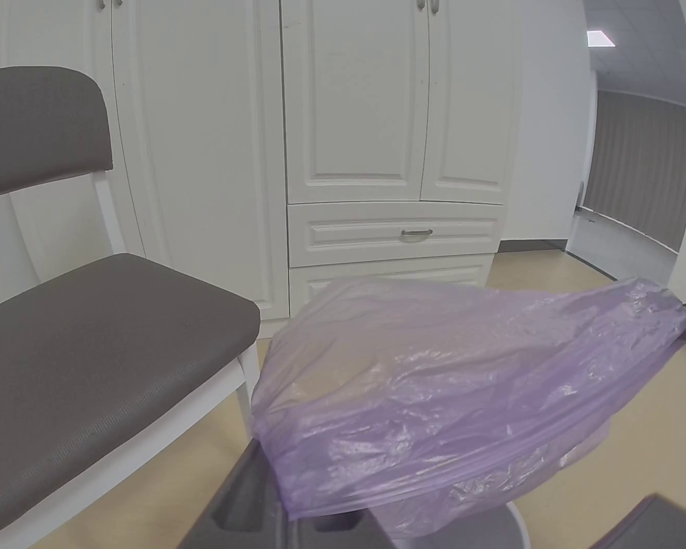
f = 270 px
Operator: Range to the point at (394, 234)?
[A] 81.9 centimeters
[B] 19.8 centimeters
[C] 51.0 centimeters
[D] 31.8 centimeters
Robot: [A]
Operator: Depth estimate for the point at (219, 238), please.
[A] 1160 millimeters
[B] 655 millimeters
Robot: [B]
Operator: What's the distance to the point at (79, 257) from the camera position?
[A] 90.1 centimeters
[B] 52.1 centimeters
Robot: [B]
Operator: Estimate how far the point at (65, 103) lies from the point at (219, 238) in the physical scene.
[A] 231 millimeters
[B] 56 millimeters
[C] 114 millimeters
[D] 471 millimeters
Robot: [D]
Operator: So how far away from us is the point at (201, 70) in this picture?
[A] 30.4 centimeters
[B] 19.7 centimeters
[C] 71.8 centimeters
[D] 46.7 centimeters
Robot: [D]
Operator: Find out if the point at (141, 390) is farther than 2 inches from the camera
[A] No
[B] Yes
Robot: [B]
